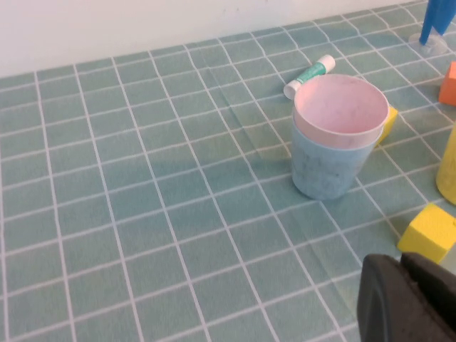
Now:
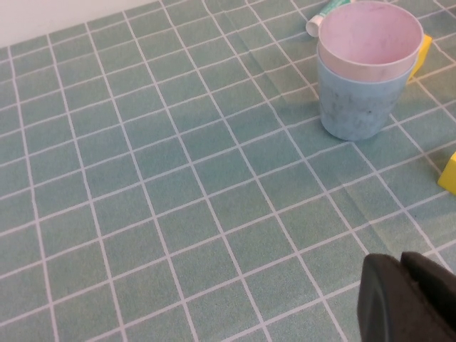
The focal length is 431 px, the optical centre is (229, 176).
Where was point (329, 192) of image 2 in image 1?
[295, 247]
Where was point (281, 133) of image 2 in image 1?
[254, 187]
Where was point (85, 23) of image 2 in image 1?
[74, 64]
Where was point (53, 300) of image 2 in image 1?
[10, 337]
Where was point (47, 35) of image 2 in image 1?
[34, 72]
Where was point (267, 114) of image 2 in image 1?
[242, 167]
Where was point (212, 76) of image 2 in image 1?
[192, 126]
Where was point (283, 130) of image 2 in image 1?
[256, 184]
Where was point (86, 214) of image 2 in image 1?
[54, 252]
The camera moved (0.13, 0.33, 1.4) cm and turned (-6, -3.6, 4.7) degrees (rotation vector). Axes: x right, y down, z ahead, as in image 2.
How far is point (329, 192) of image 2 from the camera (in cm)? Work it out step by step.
Match in image 1: (295, 247)
Lens distortion: small
Without the rotation = (295, 247) rotated by (6, 3.6, -4.7) degrees = (326, 195)
Disparity in x = 326 - 329 = -3 px, too small to triangulate
Depth ≈ 37.1 cm
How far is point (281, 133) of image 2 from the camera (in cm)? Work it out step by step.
Match in image 1: (254, 187)
Lens distortion: small
Without the rotation = (254, 187) rotated by (6, 3.6, -4.7) degrees = (280, 139)
Disparity in y = 139 - 133 = 6 px, too small to triangulate
Depth ≈ 41.3 cm
